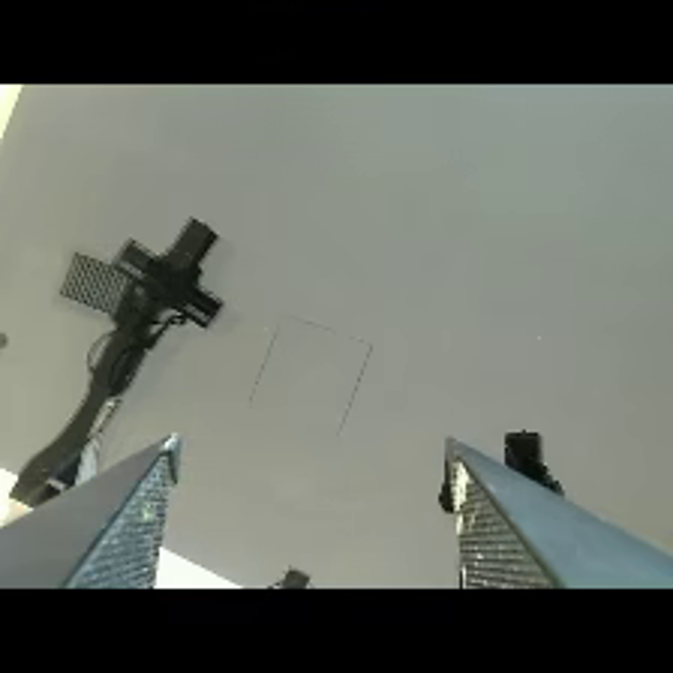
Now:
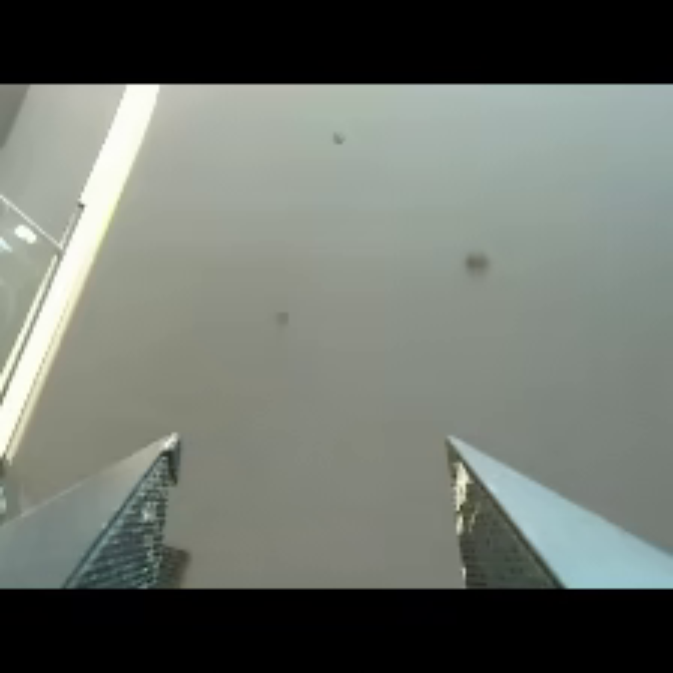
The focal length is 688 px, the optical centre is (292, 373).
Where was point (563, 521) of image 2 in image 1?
on the gripper
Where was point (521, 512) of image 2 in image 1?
on the gripper
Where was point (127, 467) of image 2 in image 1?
on the gripper
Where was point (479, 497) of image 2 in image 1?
on the gripper
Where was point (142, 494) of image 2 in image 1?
on the gripper
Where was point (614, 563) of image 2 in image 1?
on the gripper
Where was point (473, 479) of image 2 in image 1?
on the gripper
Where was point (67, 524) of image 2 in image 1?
on the gripper
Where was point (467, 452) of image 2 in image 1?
on the gripper
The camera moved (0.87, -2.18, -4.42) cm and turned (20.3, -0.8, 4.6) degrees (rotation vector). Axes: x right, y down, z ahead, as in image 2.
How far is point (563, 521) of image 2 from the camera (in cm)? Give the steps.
Same point in image 1: it moves with the camera, so can't triangulate
Depth ~ 12.0 cm
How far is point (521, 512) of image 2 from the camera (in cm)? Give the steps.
Same point in image 1: it moves with the camera, so can't triangulate
Depth ~ 12.6 cm
